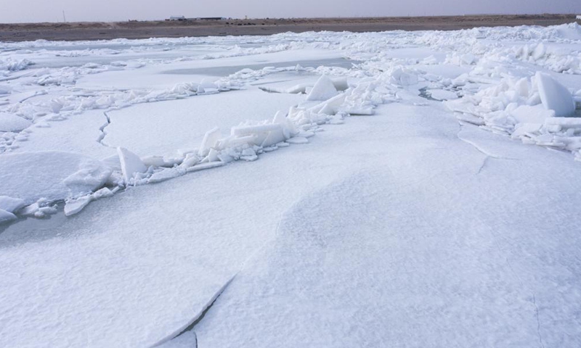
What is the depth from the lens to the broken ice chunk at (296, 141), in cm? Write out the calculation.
Edges: (286, 140), (308, 140)
True size parallel to the image plane ≈ 16.4 cm
Apparent size = 308 - 286 = 22 px
Focal length ≈ 380 px
Depth = focal length * true size / apparent size = 380 * 16.4 / 22 = 283.3 cm
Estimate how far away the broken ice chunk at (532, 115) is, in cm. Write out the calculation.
Edges: (511, 114), (553, 114)
True size parallel to the image plane ≈ 33.2 cm
Apparent size = 553 - 511 = 42 px
Depth = focal length * true size / apparent size = 380 * 33.2 / 42 = 300.4 cm
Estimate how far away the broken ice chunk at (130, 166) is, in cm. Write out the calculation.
Edges: (117, 147), (136, 175)
True size parallel to the image plane ≈ 20.3 cm
Apparent size = sqrt((136 - 117)^2 + (175 - 147)^2) = 34 px
Depth = focal length * true size / apparent size = 380 * 20.3 / 34 = 226.9 cm
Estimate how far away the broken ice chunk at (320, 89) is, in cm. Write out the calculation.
Edges: (307, 93), (337, 93)
True size parallel to the image plane ≈ 33.7 cm
Apparent size = 337 - 307 = 30 px
Depth = focal length * true size / apparent size = 380 * 33.7 / 30 = 426.9 cm
